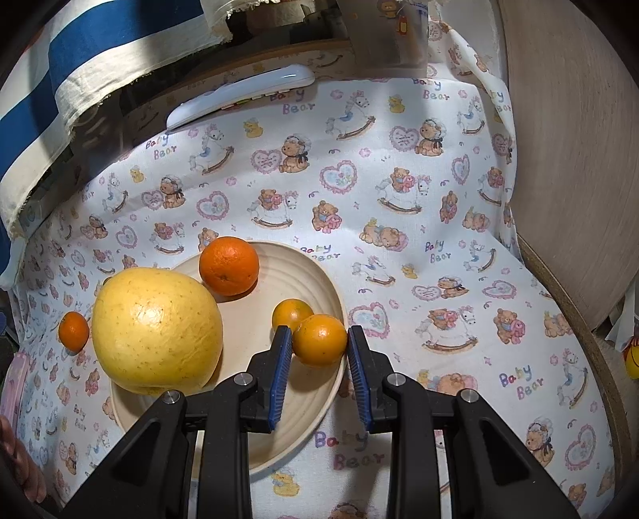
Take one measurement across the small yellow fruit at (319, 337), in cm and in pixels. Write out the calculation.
Actual size ≈ 2.6 cm
Endpoints: (319, 314), (319, 367)
Size in pixels = 367 - 314 = 53 px
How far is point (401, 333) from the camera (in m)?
0.165
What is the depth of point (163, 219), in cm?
22.8
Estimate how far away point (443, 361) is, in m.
0.143
